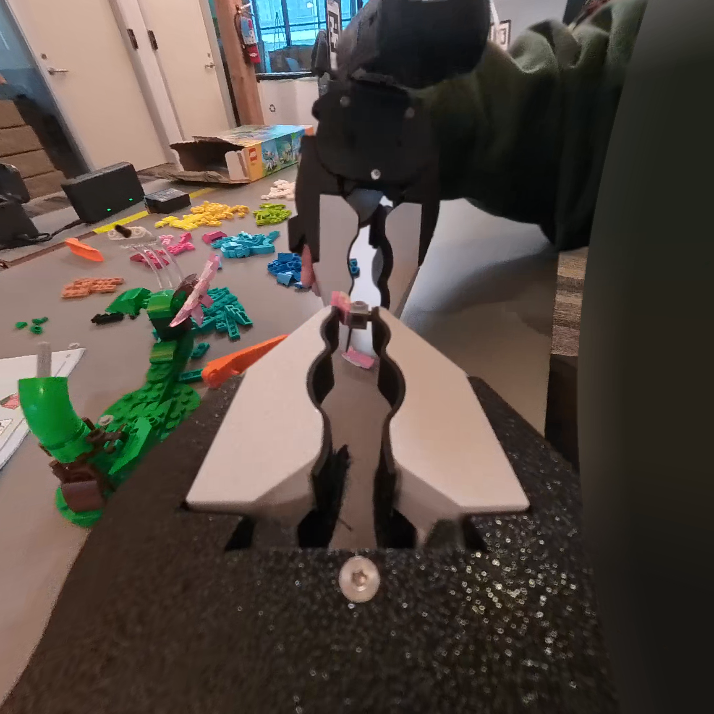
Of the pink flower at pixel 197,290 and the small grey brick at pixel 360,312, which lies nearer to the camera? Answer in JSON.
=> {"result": "small grey brick"}
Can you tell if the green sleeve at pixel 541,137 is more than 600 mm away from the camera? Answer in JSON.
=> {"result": false}
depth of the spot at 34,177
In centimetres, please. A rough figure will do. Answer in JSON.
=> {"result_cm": 297}
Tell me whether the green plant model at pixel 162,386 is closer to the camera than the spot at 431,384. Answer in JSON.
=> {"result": false}
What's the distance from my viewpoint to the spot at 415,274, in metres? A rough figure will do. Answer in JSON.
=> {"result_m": 0.23}
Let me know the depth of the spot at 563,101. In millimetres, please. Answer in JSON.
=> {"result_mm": 246}
